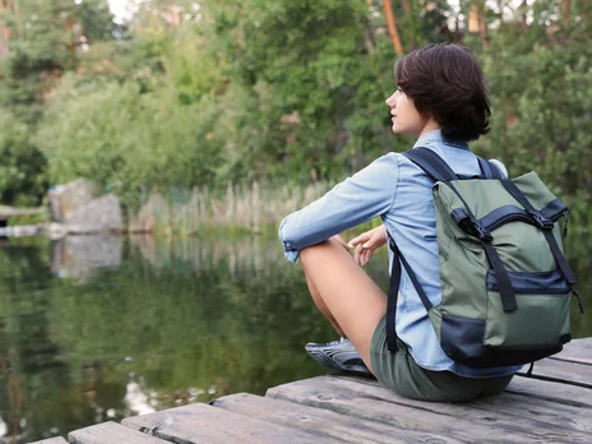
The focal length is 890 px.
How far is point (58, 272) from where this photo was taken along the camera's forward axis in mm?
11899

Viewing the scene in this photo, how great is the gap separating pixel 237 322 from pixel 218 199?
11.9 m

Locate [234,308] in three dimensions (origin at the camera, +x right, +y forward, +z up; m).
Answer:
(-0.57, 8.20, -0.79)

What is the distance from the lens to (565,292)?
2200mm

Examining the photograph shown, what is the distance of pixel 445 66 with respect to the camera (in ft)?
7.57

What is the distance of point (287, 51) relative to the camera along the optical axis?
17.8m

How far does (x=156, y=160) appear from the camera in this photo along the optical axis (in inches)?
791

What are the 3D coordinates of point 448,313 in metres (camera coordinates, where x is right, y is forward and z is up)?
(0.37, 2.17, -0.22)

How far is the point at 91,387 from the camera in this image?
5447mm

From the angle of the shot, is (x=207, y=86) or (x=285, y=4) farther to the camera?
(x=207, y=86)

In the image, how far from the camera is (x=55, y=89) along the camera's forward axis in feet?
109

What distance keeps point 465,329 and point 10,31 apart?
4078cm

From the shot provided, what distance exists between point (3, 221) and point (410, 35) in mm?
13201

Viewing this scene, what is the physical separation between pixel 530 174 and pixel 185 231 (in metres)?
16.3

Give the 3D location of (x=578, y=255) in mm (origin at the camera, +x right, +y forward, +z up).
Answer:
(3390, 10725, -406)

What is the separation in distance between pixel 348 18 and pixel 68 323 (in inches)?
458

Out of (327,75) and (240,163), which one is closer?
(327,75)

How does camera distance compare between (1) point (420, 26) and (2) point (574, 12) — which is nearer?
(2) point (574, 12)

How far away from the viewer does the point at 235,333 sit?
6.97 metres

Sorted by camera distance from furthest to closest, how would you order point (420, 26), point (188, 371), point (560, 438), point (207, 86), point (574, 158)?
point (207, 86) → point (420, 26) → point (574, 158) → point (188, 371) → point (560, 438)

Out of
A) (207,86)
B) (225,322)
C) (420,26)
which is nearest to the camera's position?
(225,322)

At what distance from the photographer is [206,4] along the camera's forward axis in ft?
66.9

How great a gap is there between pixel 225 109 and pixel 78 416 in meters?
17.3
